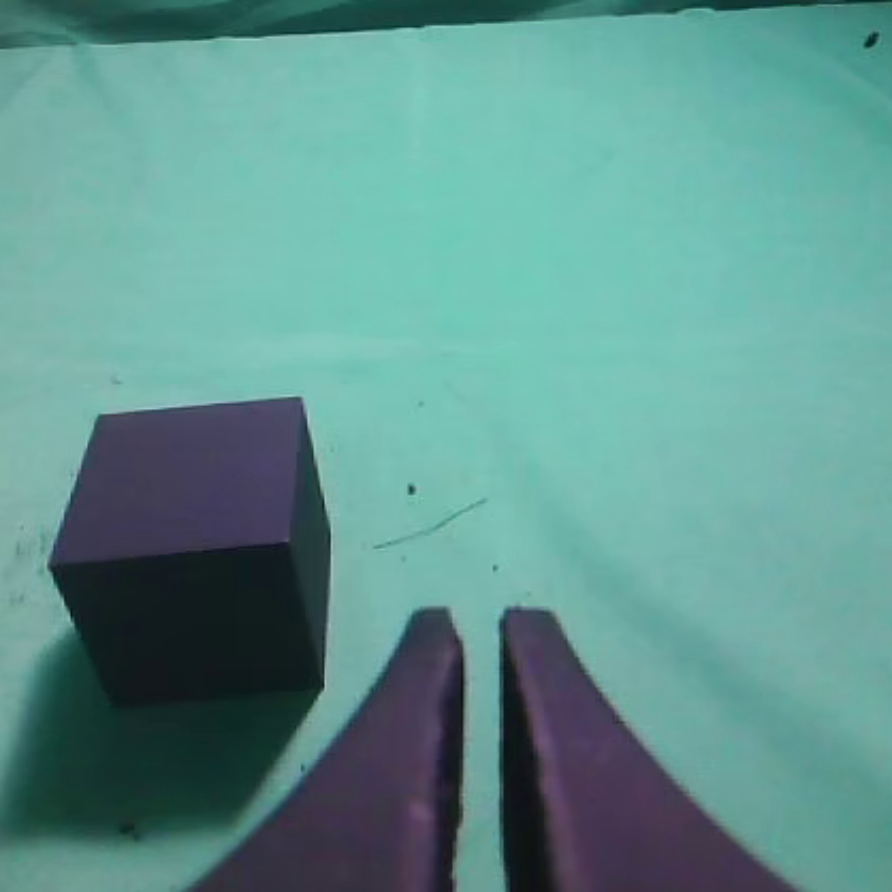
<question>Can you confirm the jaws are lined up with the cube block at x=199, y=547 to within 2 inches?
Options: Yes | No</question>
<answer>No</answer>
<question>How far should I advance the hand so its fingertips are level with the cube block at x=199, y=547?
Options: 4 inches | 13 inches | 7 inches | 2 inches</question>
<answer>4 inches</answer>
